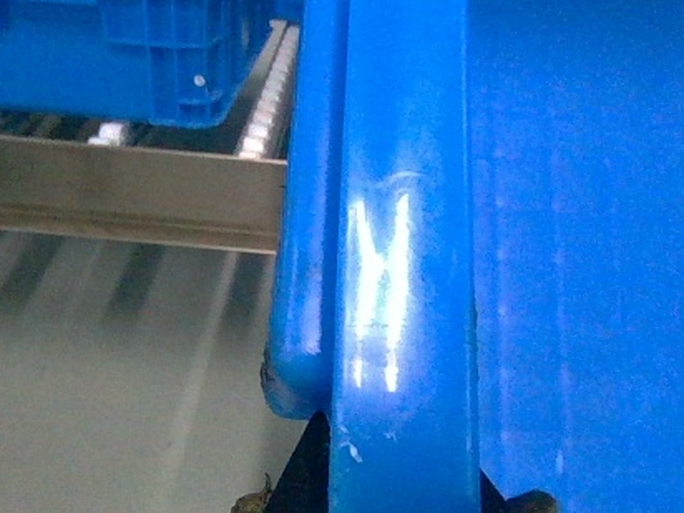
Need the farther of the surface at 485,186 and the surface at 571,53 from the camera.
surface at 571,53
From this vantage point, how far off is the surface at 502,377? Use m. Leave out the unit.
0.219
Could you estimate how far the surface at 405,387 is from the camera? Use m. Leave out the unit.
0.072
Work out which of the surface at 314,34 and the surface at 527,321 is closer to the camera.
surface at 314,34
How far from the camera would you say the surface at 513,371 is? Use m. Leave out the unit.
0.227
